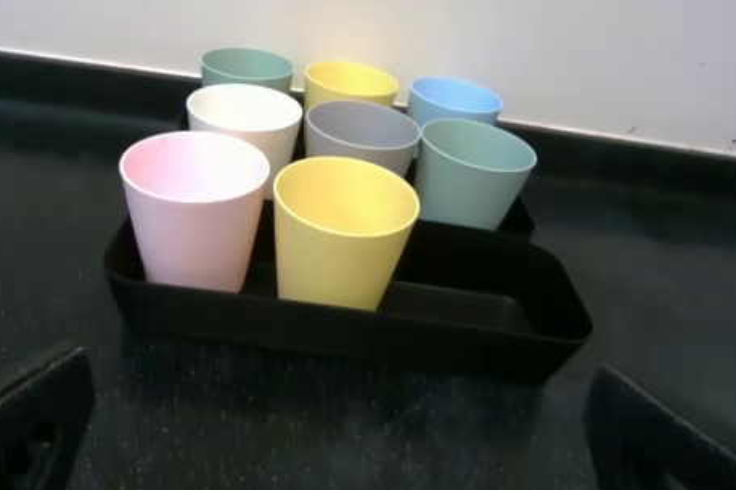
Q1. Determine the physical width of the yellow cup at 346,212. Give it in mm.
A1. 68 mm

Q2. how far away is the pink cup at 192,172 from the yellow cup at 346,212
Give it in mm.
A2. 97 mm

